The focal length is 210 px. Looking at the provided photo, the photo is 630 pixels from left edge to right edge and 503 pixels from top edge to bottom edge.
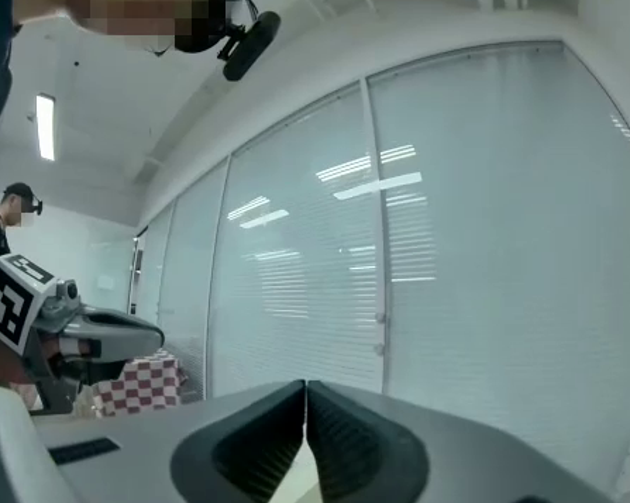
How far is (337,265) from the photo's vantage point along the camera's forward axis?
82.2 cm

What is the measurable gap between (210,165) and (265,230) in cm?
102.0

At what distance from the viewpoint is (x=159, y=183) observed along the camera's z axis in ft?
8.113

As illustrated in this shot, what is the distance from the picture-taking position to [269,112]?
4.425ft

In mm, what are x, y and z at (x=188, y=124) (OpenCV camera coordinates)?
(-1543, -1605, 2224)

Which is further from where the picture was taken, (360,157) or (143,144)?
(143,144)

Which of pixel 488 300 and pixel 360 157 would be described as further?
pixel 360 157

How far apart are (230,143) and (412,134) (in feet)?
4.429

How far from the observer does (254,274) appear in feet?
3.460

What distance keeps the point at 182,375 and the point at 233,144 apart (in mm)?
1730

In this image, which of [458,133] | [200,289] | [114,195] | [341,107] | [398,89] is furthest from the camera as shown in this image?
[114,195]

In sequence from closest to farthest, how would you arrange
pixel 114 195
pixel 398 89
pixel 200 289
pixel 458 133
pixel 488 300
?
pixel 488 300 → pixel 458 133 → pixel 398 89 → pixel 200 289 → pixel 114 195

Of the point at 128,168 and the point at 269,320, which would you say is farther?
the point at 128,168

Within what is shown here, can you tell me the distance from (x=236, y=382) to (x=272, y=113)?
168.2cm

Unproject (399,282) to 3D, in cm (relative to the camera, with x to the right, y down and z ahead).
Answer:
(28.5, 10.1, 68.4)

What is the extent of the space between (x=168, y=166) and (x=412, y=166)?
297.0cm

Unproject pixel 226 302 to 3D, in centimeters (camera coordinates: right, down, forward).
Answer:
(-50.6, 28.4, 112.9)

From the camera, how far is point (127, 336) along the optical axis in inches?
6.62

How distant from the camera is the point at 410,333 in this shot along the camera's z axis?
2.043 ft

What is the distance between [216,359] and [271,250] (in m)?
0.737

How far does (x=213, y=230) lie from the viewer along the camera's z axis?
1364 mm

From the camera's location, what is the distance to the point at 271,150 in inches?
48.46

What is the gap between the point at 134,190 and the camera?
283.9 cm
